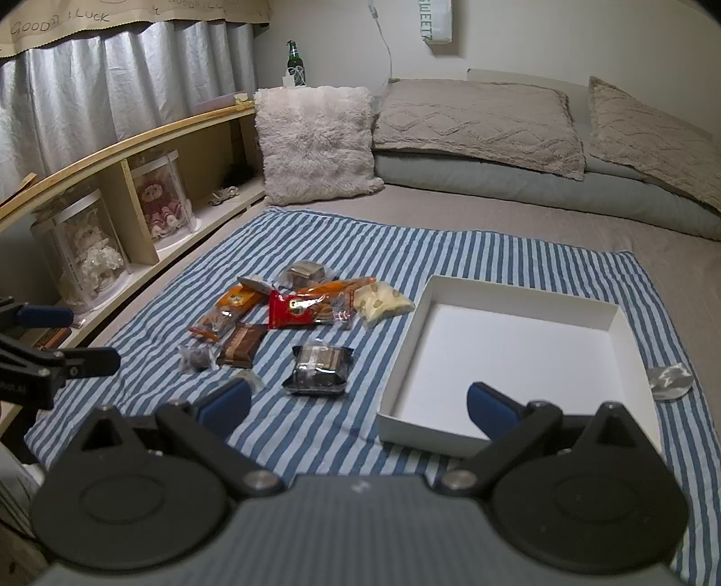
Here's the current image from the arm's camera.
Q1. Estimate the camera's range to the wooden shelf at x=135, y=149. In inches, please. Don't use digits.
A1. twenty inches

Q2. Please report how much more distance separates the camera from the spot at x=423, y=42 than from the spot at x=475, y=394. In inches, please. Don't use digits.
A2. thirty-five inches

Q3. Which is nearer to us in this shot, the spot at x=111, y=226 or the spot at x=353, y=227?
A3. the spot at x=111, y=226

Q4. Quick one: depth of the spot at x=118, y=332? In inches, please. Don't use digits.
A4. nineteen inches

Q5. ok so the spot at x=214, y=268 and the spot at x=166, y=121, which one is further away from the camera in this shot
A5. the spot at x=166, y=121

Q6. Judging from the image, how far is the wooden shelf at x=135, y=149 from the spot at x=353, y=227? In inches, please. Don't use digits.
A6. twenty-one inches

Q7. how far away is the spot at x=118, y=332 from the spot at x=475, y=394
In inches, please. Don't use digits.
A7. twenty-three inches

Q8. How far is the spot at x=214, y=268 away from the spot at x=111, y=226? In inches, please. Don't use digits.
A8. eleven inches

